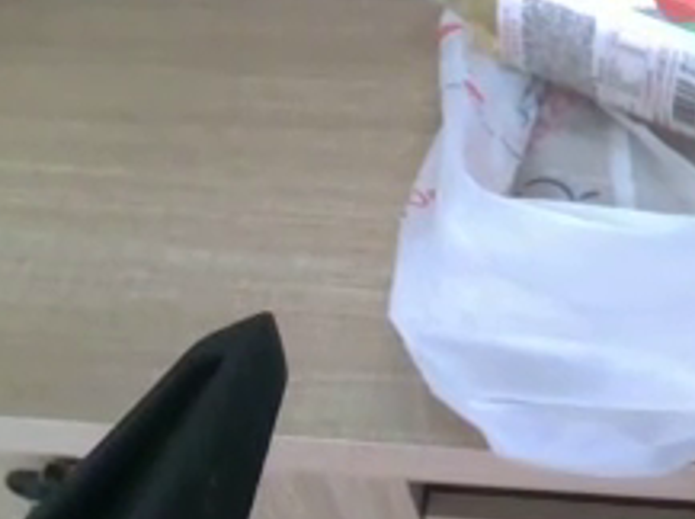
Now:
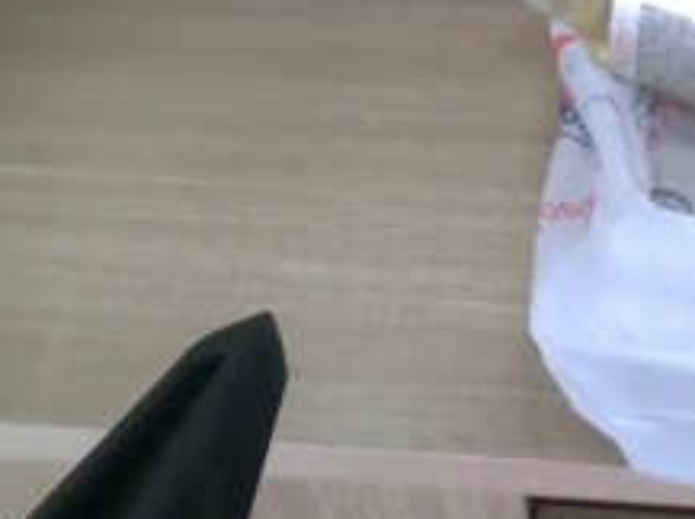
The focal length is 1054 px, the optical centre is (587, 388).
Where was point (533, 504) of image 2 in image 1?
[420, 490]
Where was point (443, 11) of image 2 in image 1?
[345, 2]
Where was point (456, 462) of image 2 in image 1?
[326, 447]
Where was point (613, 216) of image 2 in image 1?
[448, 202]
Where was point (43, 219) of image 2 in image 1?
out of view
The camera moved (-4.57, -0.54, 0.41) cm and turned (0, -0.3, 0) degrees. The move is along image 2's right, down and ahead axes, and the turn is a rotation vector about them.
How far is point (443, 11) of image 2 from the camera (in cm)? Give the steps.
Match in image 1: (345, 2)
Lens distortion: small
With the camera's turn undone = (345, 2) rotated by (0, 0.3, 0) degrees = (351, 2)
Shift in x = 351 − 443 = -92 px
Pixels from centre = 351 − 587 = -236 px
Depth = (focal length × move right − pixels from centre × move ahead) / shift = (1054 × (-4.57) − (-236) × 0.41) / (-92) = (-4816.78 − (-96.76)) / (-92) = -4720.02 / (-92) = 51.3 cm
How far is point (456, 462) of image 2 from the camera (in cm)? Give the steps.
Match in image 1: (326, 447)
Lens distortion: small
With the camera's turn undone = (326, 447) rotated by (0, 0.3, 0) degrees = (332, 447)
Shift in x = 332 − 456 = -124 px
Pixels from centre = 332 − 587 = -255 px
Depth = (focal length × move right − pixels from centre × move ahead) / shift = (1054 × (-4.57) − (-255) × 0.41) / (-124) = (-4816.78 − (-104.55)) / (-124) = -4712.23 / (-124) = 38.0 cm
